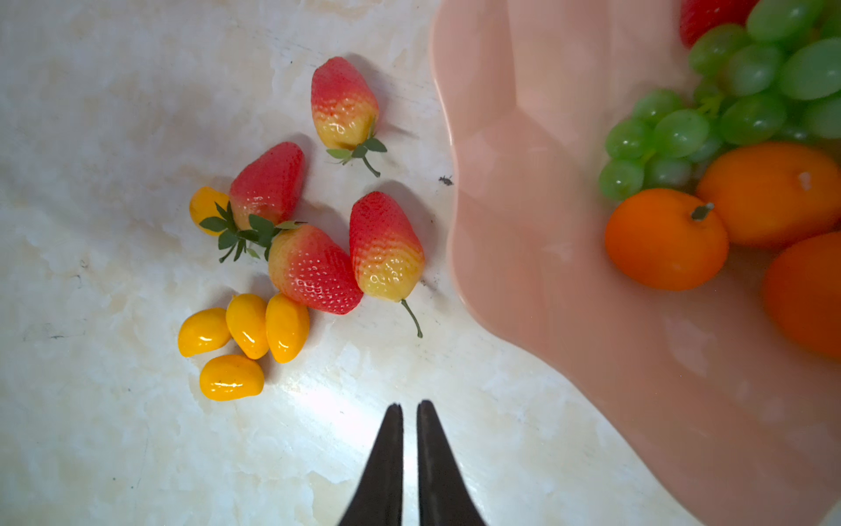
<question>From the jaws, how far left or right is the fruit bowl seen at <524, 183>? (Unit: centimeters) Reply in plain English.</question>
<answer>5.6 cm right, roughly.</answer>
<question>Homework: in the wrist camera image, how far above or below the gripper axis is the fruit bowl seen at <524, 183>? (Unit: centimeters) Reply in plain English.</question>
<answer>5.2 cm up in the tool frame.</answer>
